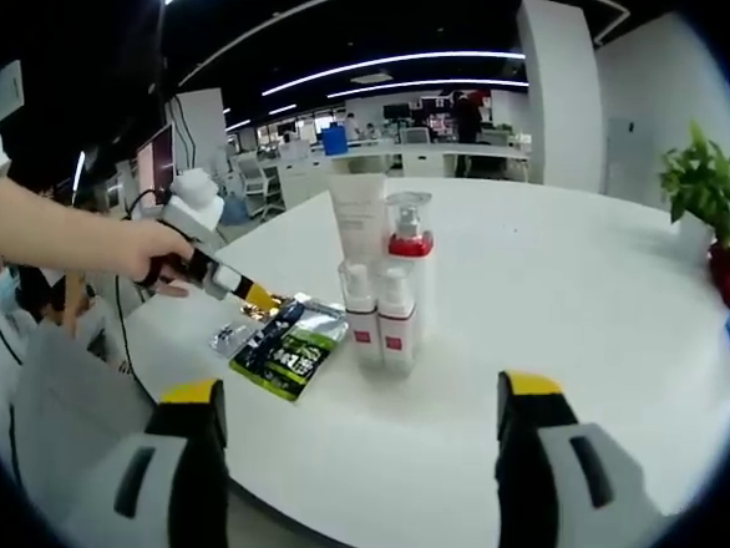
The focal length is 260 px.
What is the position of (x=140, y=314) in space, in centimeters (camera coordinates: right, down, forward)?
(-46.7, 9.1, 39.1)

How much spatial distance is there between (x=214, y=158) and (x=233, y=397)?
14.274 ft

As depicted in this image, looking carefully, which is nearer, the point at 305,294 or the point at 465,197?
the point at 305,294

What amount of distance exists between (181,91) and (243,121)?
176.8 cm

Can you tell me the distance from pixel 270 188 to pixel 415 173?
6.522 ft

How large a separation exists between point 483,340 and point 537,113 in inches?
108.22

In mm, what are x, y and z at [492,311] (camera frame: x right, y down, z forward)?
(167, 51, 312)

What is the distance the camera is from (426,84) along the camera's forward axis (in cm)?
426.7

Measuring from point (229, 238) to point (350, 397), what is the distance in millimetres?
3000

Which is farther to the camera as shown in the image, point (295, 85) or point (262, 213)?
point (295, 85)

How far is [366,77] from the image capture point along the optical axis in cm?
414.1

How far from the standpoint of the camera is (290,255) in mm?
537

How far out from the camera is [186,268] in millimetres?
270

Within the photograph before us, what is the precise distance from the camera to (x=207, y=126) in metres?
3.347

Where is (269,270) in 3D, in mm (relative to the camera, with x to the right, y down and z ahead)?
(-186, -5, 489)

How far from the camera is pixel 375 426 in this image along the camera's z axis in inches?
8.08

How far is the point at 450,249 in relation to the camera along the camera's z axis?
475 millimetres

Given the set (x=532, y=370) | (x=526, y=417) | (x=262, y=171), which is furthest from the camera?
(x=262, y=171)

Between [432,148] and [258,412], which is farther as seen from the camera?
[432,148]

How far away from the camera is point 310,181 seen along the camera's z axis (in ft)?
8.907

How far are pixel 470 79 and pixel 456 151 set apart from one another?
359.9cm

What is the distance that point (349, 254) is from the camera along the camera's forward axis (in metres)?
0.257

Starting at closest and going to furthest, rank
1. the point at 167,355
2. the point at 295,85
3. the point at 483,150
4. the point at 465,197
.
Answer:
the point at 167,355 → the point at 465,197 → the point at 483,150 → the point at 295,85
